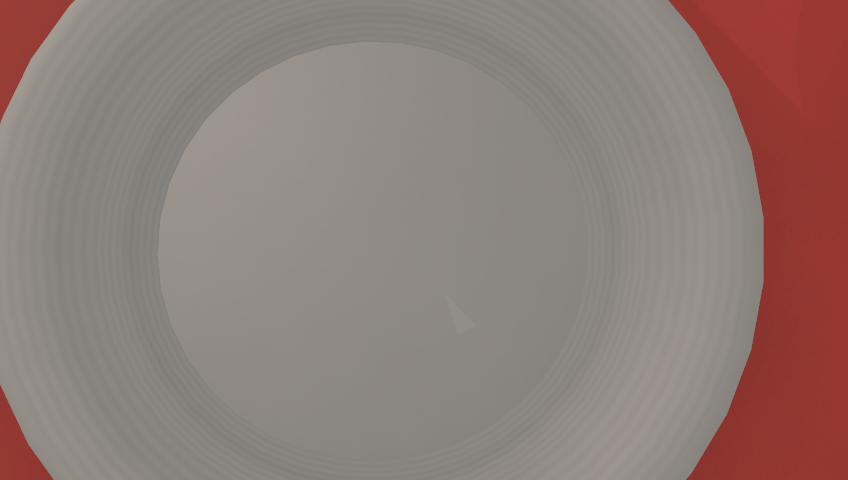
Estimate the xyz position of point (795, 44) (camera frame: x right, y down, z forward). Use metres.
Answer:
(0.081, -0.043, 0.384)

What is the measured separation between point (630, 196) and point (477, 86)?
0.134 ft

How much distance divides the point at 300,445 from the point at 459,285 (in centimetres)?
4.7

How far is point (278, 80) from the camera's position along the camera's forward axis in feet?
1.237

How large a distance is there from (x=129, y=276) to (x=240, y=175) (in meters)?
0.032

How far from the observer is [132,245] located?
0.366 meters

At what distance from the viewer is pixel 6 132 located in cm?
36.2

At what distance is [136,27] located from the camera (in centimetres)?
37.0

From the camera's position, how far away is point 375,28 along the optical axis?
0.378m

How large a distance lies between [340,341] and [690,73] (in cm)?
9.1

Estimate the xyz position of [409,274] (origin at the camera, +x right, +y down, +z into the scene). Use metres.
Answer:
(-0.003, 0.007, 0.368)

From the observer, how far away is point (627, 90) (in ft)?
1.211

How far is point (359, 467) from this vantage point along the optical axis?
1.174 ft

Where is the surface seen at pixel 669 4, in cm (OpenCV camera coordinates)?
(5.1, -4.9, 36.9)

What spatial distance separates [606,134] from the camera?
370 millimetres

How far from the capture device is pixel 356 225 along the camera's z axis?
370mm

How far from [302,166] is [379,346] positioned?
42mm
